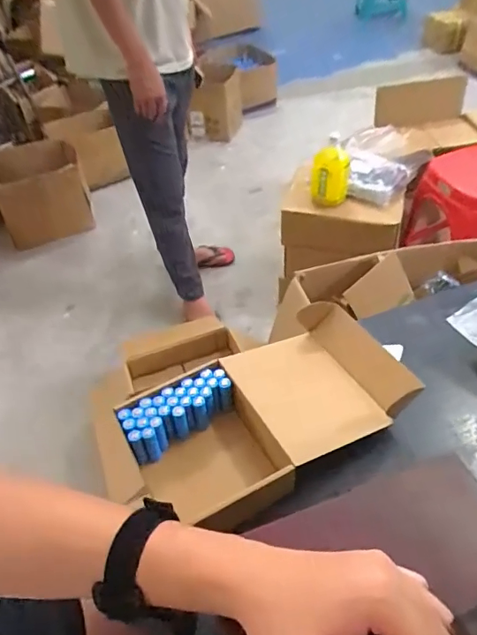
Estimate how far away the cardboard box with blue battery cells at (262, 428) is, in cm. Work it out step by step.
Endpoints: (106, 493), (360, 325)
True size ≈ 35.2 cm
Apparent size = √((360 − 106)² + (493 − 325)²) = 305 px
Focal length ≈ 490 px
Depth = focal length × true size / apparent size = 490 × 35.2 / 305 = 56.6 cm
